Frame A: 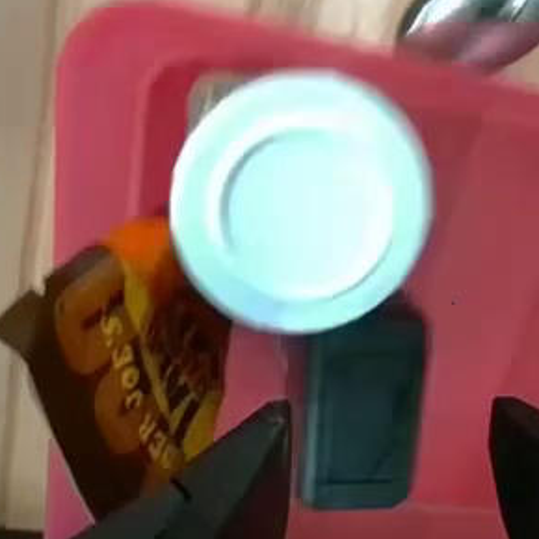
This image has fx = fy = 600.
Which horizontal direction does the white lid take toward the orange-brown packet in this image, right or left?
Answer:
left
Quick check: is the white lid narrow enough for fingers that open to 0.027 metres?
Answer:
no
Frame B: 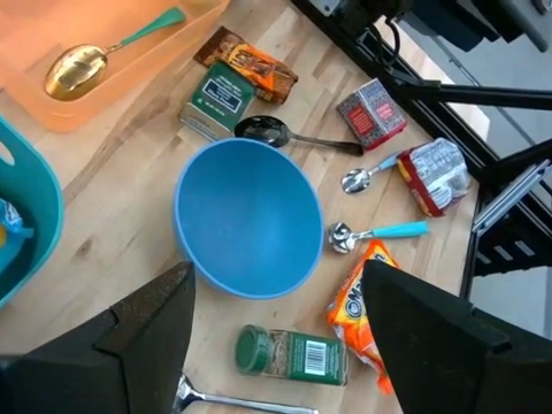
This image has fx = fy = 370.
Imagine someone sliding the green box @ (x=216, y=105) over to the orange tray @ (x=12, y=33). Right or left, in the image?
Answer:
left
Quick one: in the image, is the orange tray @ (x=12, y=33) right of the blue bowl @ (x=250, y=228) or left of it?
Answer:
left
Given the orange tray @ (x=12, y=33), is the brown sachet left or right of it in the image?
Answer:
right
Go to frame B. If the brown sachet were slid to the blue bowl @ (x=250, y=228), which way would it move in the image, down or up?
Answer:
down
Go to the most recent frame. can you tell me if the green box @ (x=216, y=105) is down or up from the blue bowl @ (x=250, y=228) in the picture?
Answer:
up
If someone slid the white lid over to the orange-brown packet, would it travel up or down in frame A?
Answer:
down
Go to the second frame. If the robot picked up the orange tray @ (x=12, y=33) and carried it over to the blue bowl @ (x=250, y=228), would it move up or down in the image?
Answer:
down
